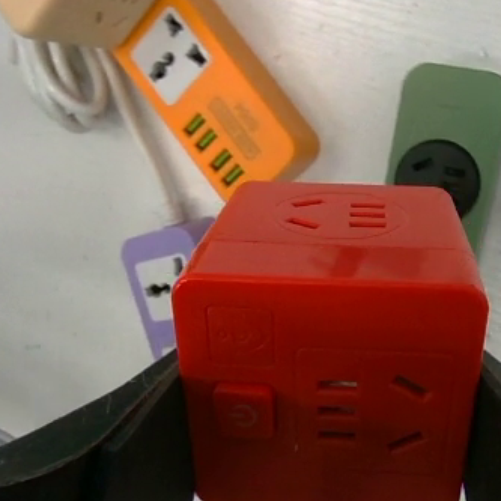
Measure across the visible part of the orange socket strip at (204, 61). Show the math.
Actual size: about 5.4 cm
Edges: (152, 102), (239, 35)
Size in pixels = sqrt((239 - 152)^2 + (102 - 35)^2) = 110 px
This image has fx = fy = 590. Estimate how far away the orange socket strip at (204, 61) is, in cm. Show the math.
Distance from the camera = focal length * actual size / size in pixels = 590 * 5.4 / 110 = 29.0 cm
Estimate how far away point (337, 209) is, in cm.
13.8
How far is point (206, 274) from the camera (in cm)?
10.9
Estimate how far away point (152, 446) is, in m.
0.099
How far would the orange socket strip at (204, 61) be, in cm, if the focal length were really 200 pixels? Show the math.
Distance from the camera = focal length * actual size / size in pixels = 200 * 5.4 / 110 = 9.8 cm
